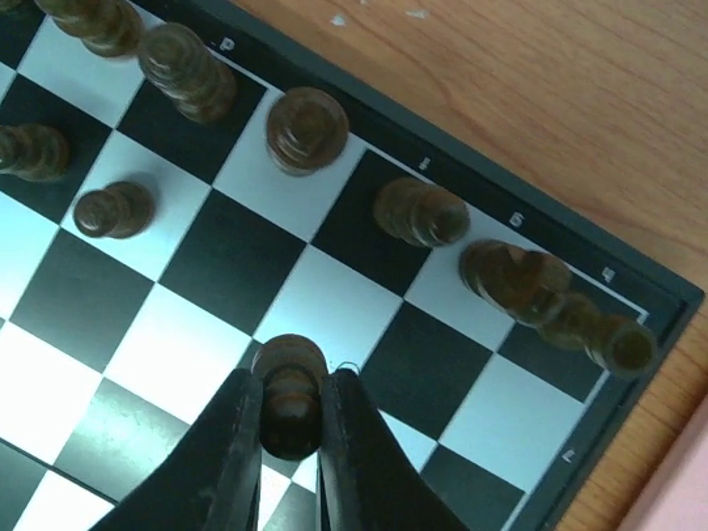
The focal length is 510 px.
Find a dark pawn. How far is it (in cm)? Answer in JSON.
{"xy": [115, 211], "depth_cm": 12.0}
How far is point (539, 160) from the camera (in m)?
0.161
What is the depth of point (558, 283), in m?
0.109
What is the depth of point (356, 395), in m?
0.077
